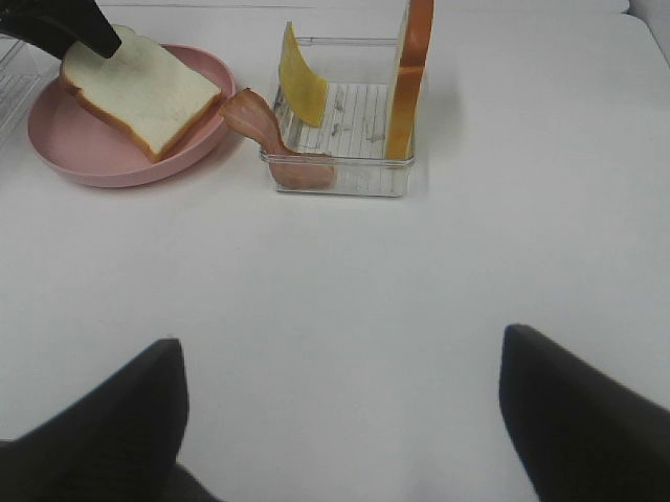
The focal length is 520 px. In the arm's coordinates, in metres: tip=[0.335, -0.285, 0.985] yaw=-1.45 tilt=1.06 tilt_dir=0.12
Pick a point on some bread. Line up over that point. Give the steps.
Bread: at (140, 91)
Going straight down, the gripper lands: below the image
Offset right in the image ≈ -0.177 m
Offset up in the image ≈ 0.368 m
Image right, in the arm's axes = (cos(yaw), sin(yaw)) = (cos(-1.45), sin(-1.45)) = (0.121, -0.993)
Image up, in the arm's axes = (-sin(yaw), cos(yaw)) = (0.993, 0.121)
Move = offset right × image right + offset up × image up = -0.177 × (0.121, -0.993) + 0.368 × (0.993, 0.121) = (0.344, 0.220) m
Goal = tip + move = (0.335, -0.285) + (0.344, 0.220) = (0.679, -0.065) m
Distance to move = √(0.344² + 0.220²) = 0.408 m
Lined up before the move (within 0.02 m)? 0.408 ≥ 0.02, so no
